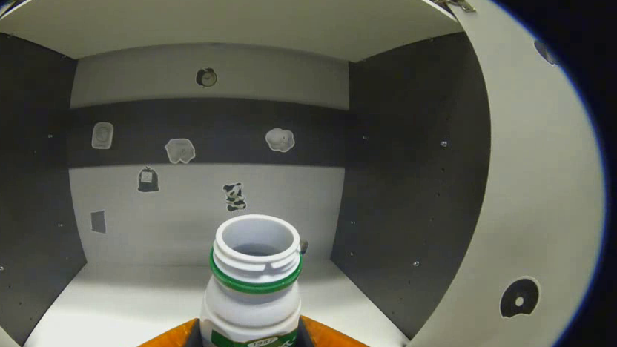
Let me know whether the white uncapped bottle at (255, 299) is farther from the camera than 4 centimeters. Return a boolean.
true
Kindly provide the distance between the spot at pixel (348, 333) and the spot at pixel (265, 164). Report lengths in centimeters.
They're about 31.1 centimeters apart.
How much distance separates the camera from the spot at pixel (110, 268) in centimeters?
About 26.9 centimeters from the camera.
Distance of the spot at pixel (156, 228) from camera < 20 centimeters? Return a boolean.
false
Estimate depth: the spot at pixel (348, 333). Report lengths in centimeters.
About 24.1 centimeters.
